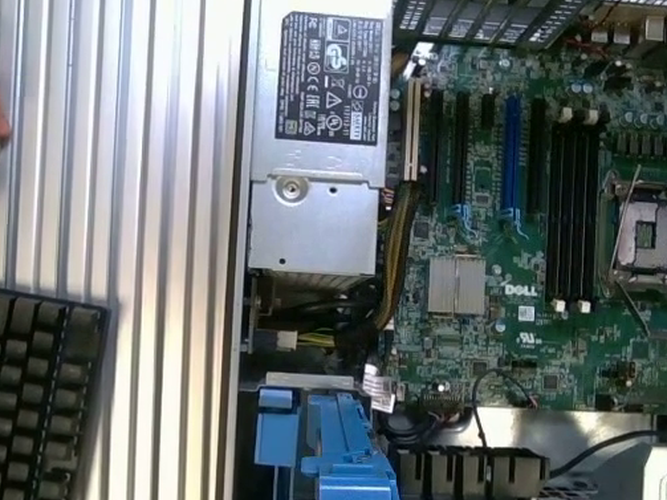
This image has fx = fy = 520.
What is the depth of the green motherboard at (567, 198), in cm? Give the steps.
True size ≈ 28.3 cm
Edge pixels: (560, 409), (572, 51)
Apparent size = √((572 - 560)² + (409 - 51)²) = 358 px
Depth = focal length × true size / apparent size = 520 × 28.3 / 358 = 41.1 cm
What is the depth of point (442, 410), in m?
0.395
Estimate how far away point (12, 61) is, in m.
0.405
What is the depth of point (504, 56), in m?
0.406
